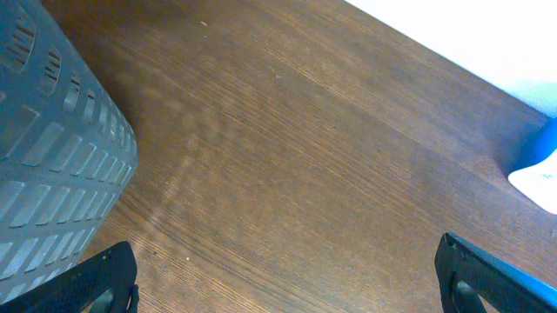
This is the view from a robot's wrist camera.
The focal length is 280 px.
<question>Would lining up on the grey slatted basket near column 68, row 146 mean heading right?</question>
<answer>Nope.</answer>
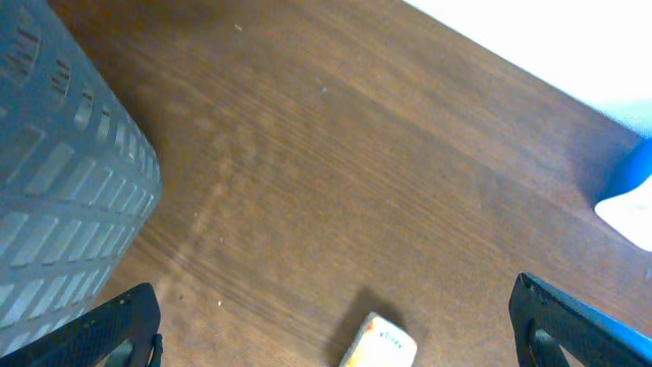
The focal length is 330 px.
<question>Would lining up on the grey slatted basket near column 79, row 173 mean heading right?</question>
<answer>Nope.</answer>
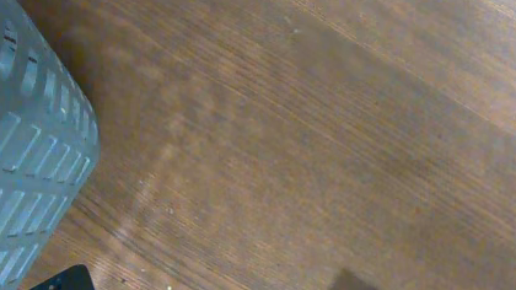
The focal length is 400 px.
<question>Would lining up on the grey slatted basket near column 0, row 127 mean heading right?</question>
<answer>Nope.</answer>
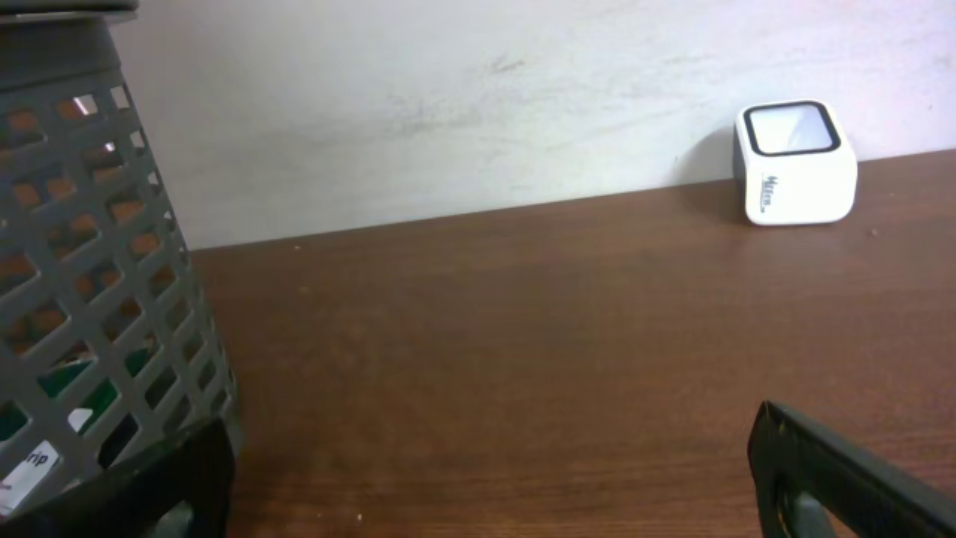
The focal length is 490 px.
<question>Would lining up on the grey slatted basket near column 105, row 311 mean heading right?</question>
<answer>Nope.</answer>
